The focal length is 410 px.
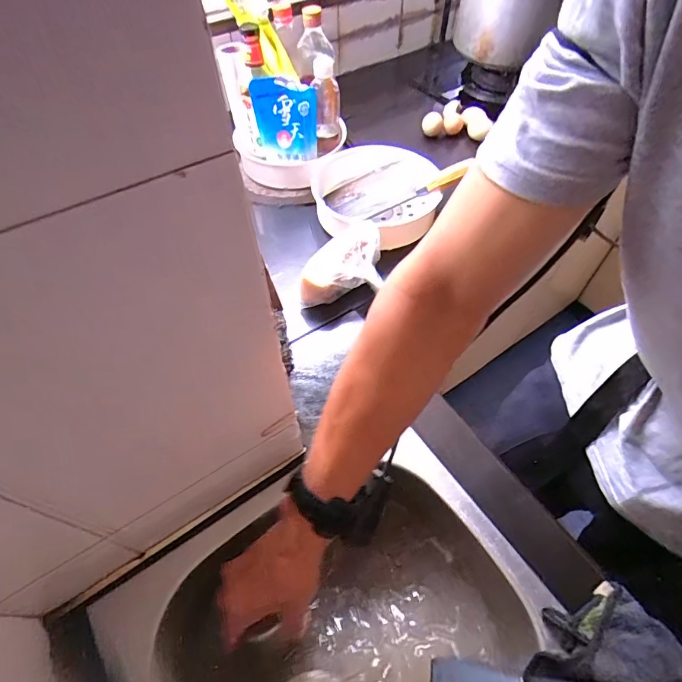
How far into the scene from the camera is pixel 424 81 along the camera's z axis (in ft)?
3.84

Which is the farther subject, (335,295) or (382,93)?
(382,93)

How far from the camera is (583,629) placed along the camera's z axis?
37.2cm

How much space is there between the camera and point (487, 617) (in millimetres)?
485

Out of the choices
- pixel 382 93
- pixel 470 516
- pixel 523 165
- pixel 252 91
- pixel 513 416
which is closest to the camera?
pixel 523 165

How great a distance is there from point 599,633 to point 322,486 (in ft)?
0.92

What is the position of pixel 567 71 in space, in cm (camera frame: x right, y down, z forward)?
(10.7, -12.8, 19.7)

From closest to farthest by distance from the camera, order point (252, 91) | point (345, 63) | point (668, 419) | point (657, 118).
point (657, 118) < point (668, 419) < point (252, 91) < point (345, 63)

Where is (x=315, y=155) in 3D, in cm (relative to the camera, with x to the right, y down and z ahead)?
(-4.6, -34.2, 76.4)

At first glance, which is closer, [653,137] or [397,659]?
[653,137]

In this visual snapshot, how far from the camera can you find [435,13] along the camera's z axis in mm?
1102

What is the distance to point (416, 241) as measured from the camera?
0.70m

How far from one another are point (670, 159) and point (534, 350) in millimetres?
408

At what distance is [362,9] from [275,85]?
50.5 cm

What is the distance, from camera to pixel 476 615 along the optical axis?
0.49 m

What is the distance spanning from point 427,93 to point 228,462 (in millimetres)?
1174

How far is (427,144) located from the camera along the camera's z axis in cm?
90.7

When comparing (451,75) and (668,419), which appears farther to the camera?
(451,75)

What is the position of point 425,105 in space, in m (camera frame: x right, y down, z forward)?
(0.247, -0.686, 1.211)

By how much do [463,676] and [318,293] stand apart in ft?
1.47

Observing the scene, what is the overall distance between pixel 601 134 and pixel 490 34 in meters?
0.88

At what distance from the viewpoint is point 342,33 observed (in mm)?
969

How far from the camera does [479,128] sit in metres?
0.86
